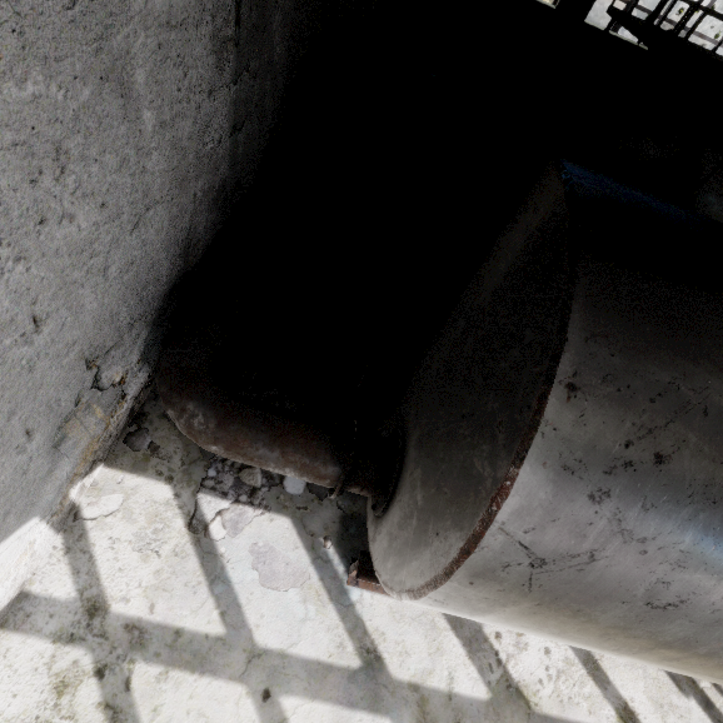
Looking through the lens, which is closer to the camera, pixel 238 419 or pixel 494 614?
pixel 494 614

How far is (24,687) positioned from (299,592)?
2.14m

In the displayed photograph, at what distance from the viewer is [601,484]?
187 centimetres

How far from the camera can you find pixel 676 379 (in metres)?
1.86

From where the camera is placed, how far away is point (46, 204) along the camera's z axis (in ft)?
7.44

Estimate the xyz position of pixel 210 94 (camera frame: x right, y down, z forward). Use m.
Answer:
(-1.43, -2.54, 3.75)

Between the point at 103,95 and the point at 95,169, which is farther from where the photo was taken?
the point at 95,169

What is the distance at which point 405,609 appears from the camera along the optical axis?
414 cm

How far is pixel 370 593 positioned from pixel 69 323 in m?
3.65

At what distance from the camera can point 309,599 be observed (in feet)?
13.0

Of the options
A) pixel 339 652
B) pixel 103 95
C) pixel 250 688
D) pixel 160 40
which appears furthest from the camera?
pixel 339 652

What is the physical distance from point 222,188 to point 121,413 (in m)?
2.84

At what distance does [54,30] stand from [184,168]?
1803mm

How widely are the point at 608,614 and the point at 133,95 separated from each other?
14.2 feet

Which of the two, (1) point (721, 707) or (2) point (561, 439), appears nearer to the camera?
(2) point (561, 439)

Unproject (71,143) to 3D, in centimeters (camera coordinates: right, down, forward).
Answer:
(-168, -126, 229)

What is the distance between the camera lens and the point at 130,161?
2.89 metres

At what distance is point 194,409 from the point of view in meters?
3.51

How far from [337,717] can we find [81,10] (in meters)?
5.25

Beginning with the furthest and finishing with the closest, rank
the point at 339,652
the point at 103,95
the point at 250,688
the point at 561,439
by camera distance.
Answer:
the point at 339,652
the point at 250,688
the point at 103,95
the point at 561,439

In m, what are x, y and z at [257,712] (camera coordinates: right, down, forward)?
(-0.86, 2.90, 3.39)

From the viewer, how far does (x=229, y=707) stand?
11.0 feet

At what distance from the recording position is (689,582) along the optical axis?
6.74ft
